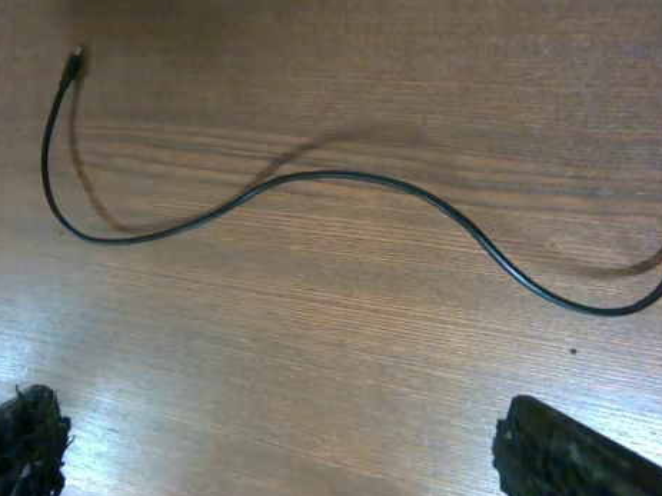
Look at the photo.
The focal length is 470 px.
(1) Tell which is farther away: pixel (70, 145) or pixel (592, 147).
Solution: pixel (70, 145)
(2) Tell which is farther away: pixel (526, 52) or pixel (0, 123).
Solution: pixel (0, 123)
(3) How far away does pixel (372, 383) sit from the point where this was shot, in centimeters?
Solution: 29.8 centimeters
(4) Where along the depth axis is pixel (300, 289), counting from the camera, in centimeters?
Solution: 30.3 centimeters
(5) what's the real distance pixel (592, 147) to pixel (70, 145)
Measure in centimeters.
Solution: 34.3 centimeters
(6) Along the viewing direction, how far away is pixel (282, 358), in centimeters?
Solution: 30.8 centimeters
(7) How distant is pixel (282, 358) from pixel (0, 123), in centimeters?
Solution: 28.7 centimeters
